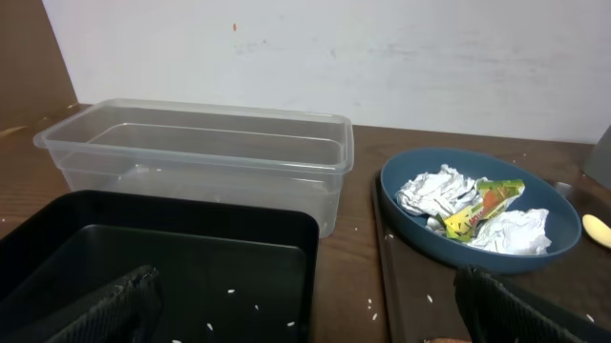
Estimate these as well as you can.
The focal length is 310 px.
Query: How far away does the spot at pixel column 195, row 110 sit from the point where this was shot, in inches? Leave out the unit.
Result: 15.9
Query: How far away does the spot at pixel column 528, row 151 sit from the point where this was shot, in inches? Leave out the unit.
Result: 21.6
Query: How far away does the spot at pixel column 307, row 57 sit from the point where this was shot, in inches? Leave out the unit.
Result: 22.0
Query: How far away does the spot at pixel column 420, row 285 sit from the point where this was shot, in inches? Leave out the unit.
Result: 11.4
Query: How far away does the spot at pixel column 505, row 110 sit from the point where this was shot, in inches? Leave out the unit.
Result: 22.5
Query: How far away does the spot at pixel column 507, row 41 sit from the point where this was shot, in inches? Leave out the unit.
Result: 20.2
